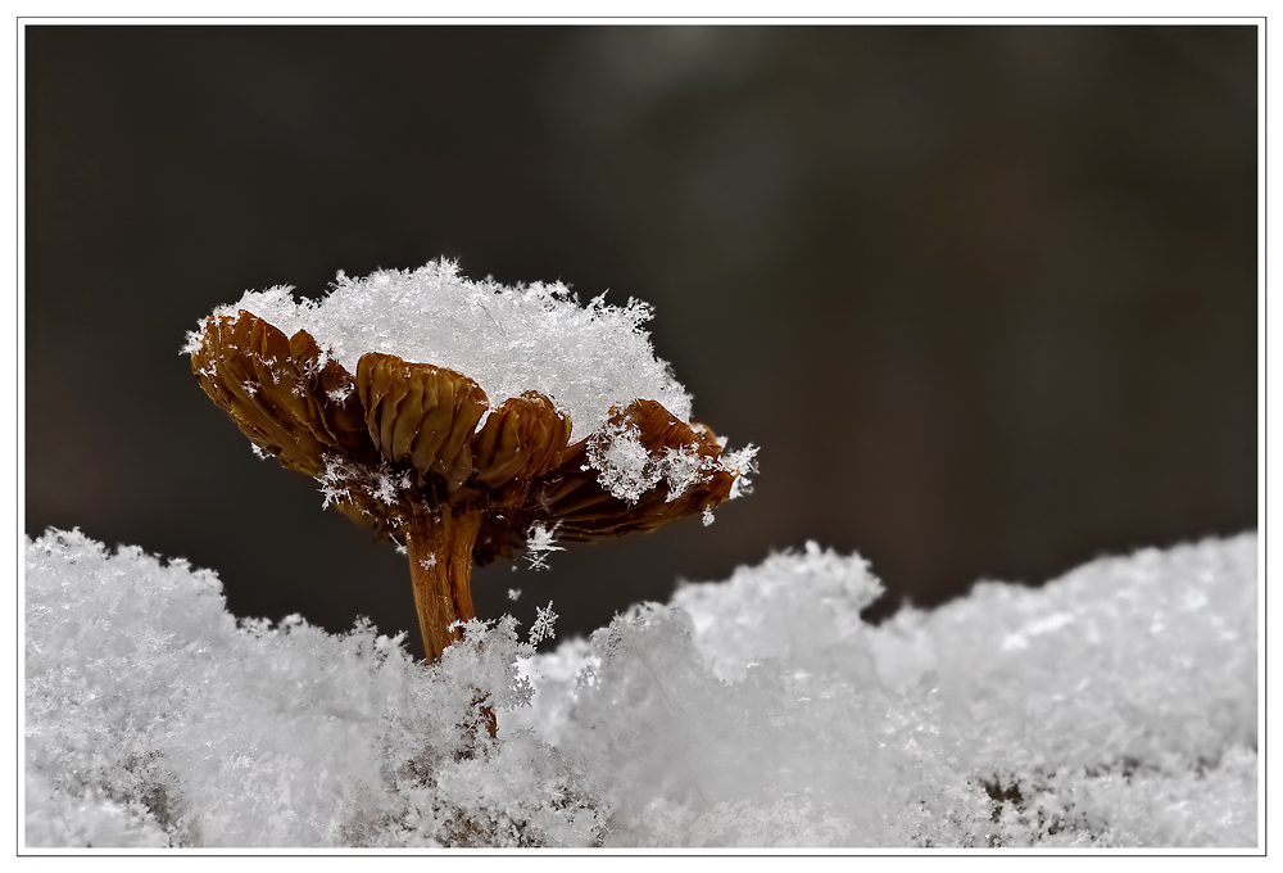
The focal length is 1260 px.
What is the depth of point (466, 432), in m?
0.061
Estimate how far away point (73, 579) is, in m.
0.075
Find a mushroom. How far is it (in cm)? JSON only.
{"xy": [453, 455], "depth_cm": 6.2}
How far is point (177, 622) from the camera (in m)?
0.074
